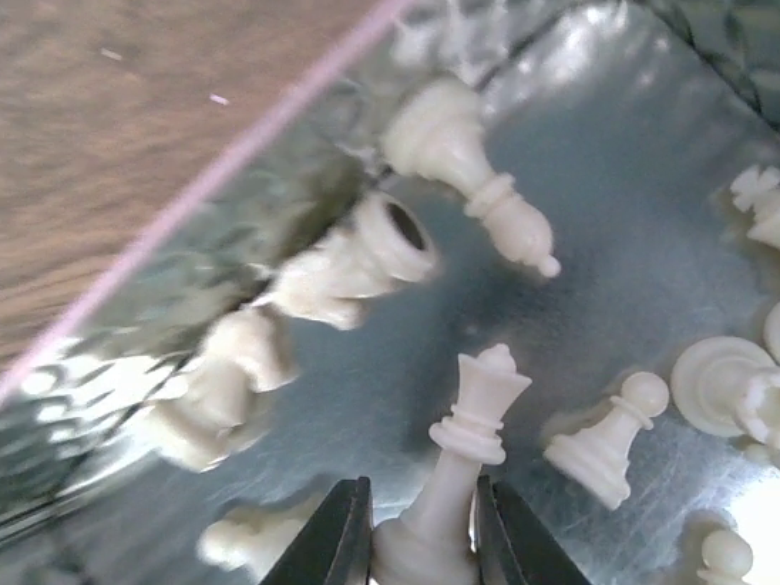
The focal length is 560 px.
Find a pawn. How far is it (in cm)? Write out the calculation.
Location: (592, 456)
Edge pixels: (579, 482), (660, 377)
Span in pixels = sqrt((660 - 579)^2 + (482 - 377)^2) = 133 px
Real span ≈ 2.4 cm
Depth = focal length * real span / span in pixels = 560 * 2.4 / 133 = 10.1 cm
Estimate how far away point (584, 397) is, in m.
0.11
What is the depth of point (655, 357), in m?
0.10
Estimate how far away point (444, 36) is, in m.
0.08
